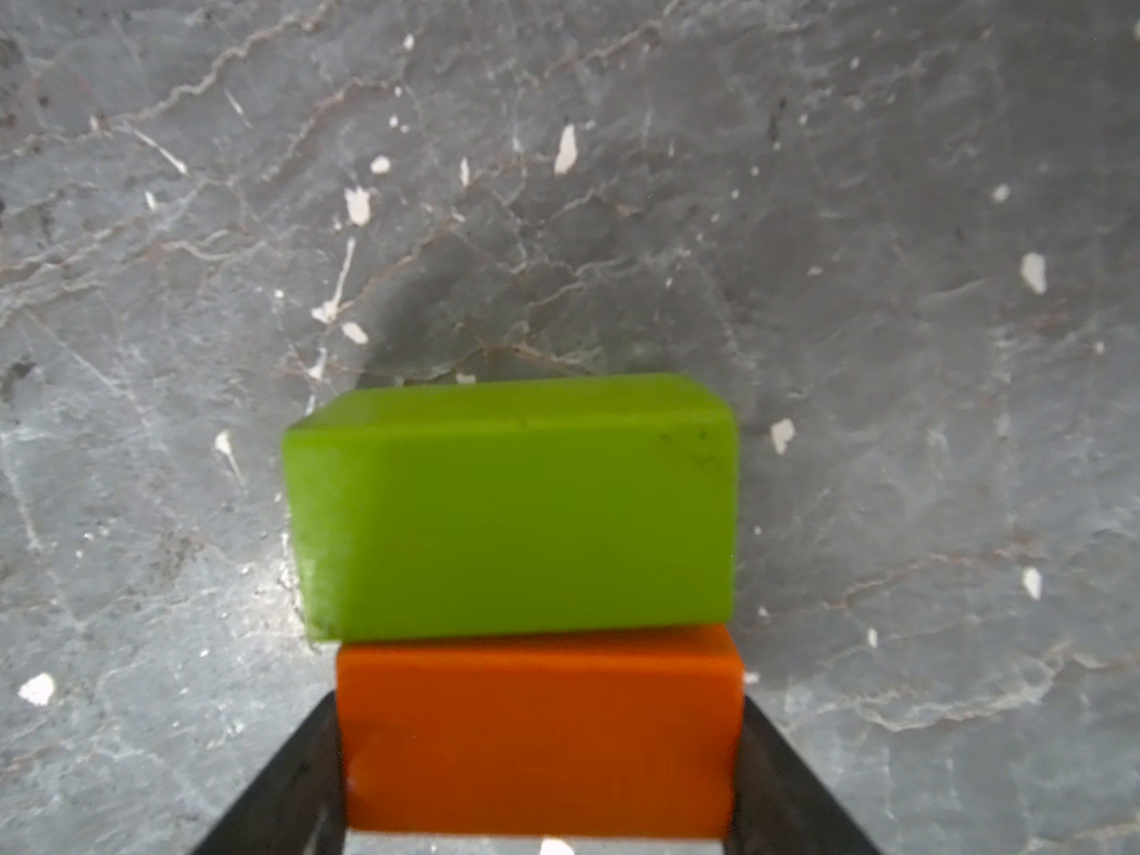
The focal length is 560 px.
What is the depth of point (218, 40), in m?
0.090
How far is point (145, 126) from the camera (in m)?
0.093
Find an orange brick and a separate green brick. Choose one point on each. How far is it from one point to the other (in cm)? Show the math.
Orange brick: pixel (573, 735), depth ≈ 8.0 cm
Separate green brick: pixel (496, 508), depth ≈ 7.5 cm
Difference in the image plane ≈ 3.3 cm
Depth difference = 8.0 - 7.5 = 0.5 cm
Straight-line distance = sqrt(difference in the image plane^2 + depth difference^2) = sqrt(3.3^2 + 0.5^2) = 3.3 cm
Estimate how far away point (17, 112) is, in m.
0.092
